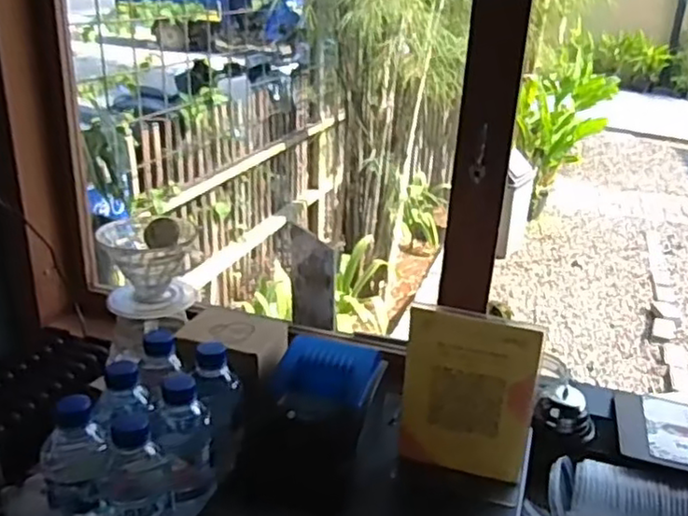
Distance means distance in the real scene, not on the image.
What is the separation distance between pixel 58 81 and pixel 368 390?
640 mm

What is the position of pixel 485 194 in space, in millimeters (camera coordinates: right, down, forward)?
(196, -85, 860)

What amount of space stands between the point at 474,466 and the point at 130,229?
0.527 metres

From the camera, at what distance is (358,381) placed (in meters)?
0.781

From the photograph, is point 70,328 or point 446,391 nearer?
point 446,391

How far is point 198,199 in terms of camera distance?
8.690ft

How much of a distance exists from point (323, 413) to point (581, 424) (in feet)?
1.225

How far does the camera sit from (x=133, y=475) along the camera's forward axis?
0.676 meters

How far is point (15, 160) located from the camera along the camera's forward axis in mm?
1010

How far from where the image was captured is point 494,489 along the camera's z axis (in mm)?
762

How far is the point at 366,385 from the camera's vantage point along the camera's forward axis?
0.779 m

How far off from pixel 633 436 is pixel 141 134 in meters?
1.884

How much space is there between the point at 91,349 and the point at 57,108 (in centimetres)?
35.3

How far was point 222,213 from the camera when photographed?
2.888 m

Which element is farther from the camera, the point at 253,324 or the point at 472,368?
the point at 253,324

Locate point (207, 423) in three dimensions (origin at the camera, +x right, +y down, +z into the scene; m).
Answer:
(-0.135, 0.174, 0.728)

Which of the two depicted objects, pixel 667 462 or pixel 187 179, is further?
pixel 187 179

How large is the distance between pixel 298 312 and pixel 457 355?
50.2 centimetres

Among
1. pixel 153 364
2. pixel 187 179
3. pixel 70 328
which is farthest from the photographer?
pixel 187 179

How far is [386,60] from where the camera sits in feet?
9.372

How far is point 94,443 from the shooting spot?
26.81 inches

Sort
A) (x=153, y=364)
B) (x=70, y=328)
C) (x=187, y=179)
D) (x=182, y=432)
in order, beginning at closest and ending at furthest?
(x=182, y=432) < (x=153, y=364) < (x=70, y=328) < (x=187, y=179)

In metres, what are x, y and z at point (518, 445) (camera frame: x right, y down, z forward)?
(0.205, 0.217, 0.735)
